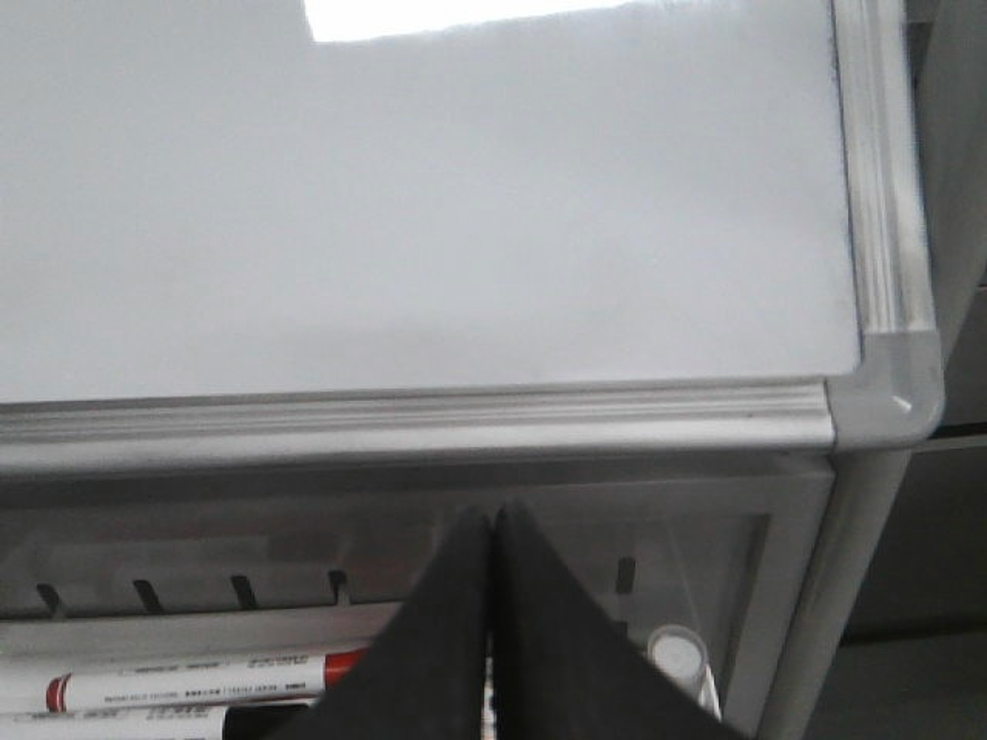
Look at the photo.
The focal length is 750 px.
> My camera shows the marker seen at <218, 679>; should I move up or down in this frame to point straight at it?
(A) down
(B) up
(A) down
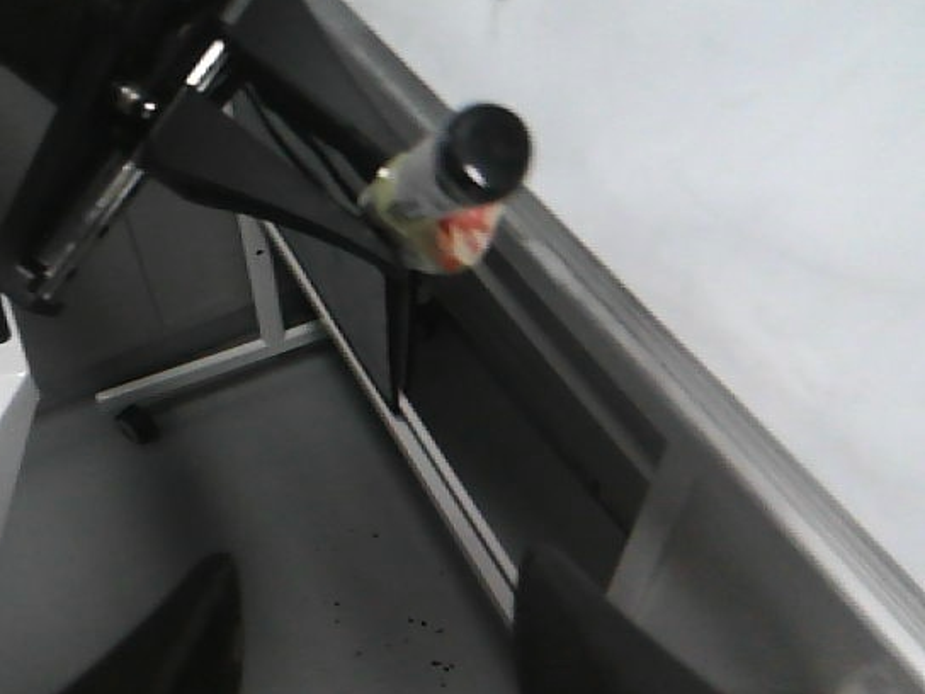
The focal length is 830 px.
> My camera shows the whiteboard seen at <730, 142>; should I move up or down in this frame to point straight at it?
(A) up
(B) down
(A) up
